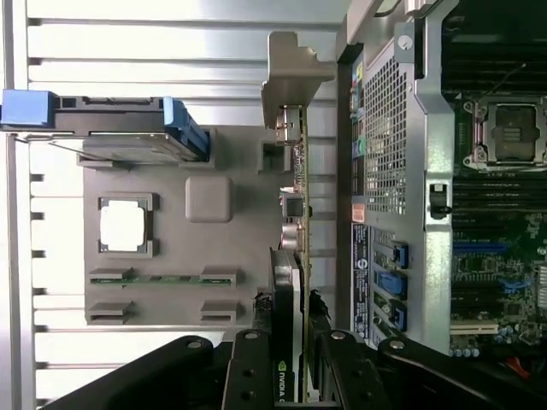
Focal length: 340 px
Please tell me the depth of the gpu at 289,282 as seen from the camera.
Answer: About 13.7 centimeters
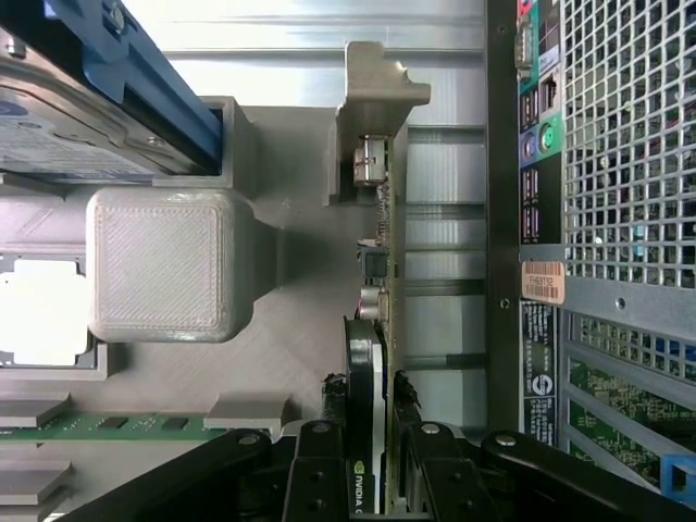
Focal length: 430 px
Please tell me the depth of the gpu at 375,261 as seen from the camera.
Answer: About 15.2 centimeters
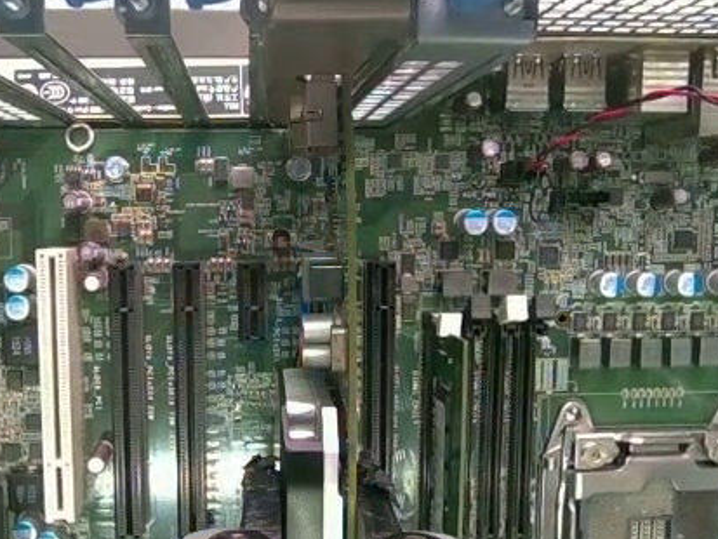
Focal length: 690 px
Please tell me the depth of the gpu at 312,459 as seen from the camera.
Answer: About 12.9 centimeters
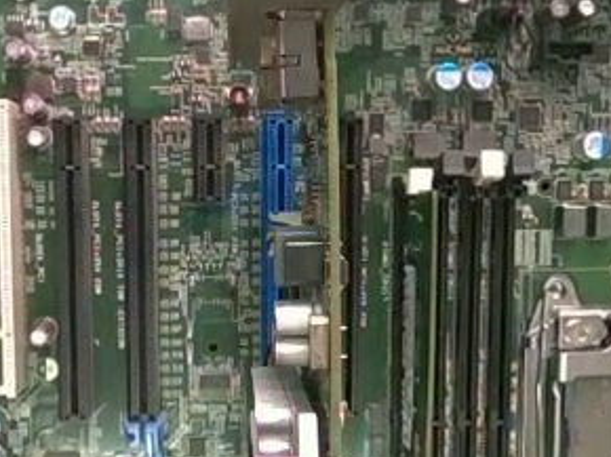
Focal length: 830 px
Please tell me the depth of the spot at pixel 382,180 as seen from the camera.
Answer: About 25.6 centimeters
